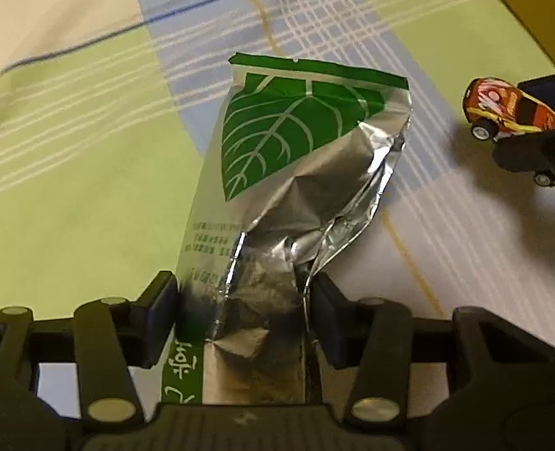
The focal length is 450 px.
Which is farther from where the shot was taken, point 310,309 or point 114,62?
point 114,62

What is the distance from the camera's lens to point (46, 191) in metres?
0.228

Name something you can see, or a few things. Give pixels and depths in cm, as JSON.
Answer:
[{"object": "shiny bag", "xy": [292, 176], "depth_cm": 14.2}]

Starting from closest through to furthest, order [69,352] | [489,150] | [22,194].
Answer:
[69,352]
[22,194]
[489,150]

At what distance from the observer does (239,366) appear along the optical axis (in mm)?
132

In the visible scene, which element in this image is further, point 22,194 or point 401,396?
point 22,194

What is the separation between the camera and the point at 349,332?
0.106m

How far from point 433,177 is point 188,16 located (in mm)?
180

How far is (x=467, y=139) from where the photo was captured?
0.820ft

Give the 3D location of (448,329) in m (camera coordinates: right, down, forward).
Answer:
(0.039, 0.025, 0.097)

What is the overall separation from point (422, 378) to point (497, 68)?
20.3 centimetres

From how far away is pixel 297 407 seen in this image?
6.6cm

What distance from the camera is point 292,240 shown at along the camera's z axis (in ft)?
0.461

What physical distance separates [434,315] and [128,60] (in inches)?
8.97

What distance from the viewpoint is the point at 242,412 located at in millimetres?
65

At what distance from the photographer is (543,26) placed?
258 millimetres

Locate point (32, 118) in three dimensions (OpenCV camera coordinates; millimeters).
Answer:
(-147, -62, 238)

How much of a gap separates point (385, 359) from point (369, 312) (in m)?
0.027
